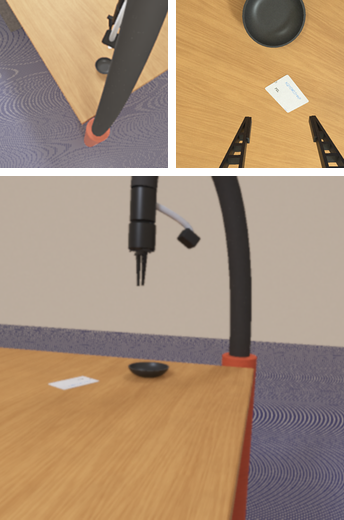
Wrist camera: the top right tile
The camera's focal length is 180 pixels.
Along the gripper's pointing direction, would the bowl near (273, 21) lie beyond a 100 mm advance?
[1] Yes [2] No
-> [1] Yes
